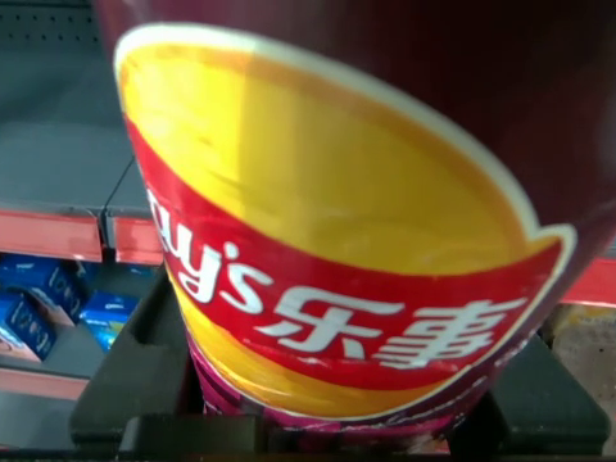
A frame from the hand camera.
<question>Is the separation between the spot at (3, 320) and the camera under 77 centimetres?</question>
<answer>Yes</answer>
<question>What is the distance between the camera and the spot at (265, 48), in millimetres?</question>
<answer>That's 36 millimetres.</answer>
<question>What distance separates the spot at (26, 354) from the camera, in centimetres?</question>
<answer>Close to 65.7 centimetres.</answer>
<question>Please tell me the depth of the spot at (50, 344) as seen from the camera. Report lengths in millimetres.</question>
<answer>It's roughly 680 millimetres from the lens.</answer>
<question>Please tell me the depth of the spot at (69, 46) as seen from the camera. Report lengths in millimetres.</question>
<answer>Somewhere near 556 millimetres.</answer>
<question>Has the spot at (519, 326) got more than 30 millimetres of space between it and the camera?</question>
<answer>Yes</answer>
